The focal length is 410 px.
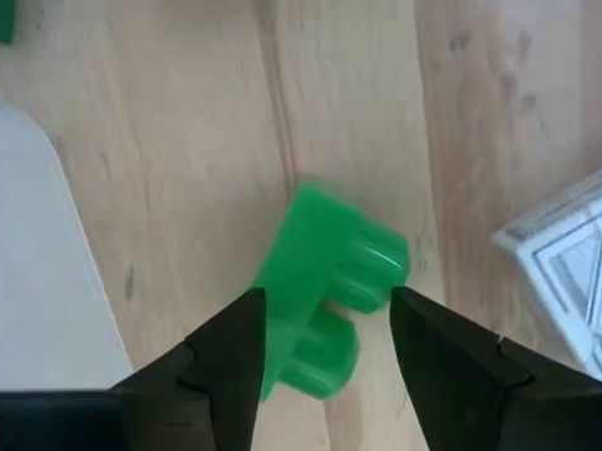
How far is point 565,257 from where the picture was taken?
124mm

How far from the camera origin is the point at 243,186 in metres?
0.140

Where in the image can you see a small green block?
(325,301)

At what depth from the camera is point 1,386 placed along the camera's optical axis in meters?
0.162

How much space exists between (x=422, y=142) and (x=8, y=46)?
0.141 meters

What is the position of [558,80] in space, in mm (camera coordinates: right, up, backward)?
(80, 45, -128)

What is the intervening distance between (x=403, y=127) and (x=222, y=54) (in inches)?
2.47

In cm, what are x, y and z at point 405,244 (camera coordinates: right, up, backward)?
(3.1, -0.6, -12.2)

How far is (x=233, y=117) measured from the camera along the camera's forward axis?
0.135m

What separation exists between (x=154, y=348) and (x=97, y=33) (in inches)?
4.51

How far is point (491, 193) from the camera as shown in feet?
0.447

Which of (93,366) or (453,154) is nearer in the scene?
(453,154)

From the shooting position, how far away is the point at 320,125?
0.439 feet

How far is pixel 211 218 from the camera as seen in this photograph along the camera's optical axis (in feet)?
0.470

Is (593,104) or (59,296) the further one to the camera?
(59,296)

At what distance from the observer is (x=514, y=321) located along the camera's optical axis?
146 millimetres

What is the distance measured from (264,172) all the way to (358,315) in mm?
61
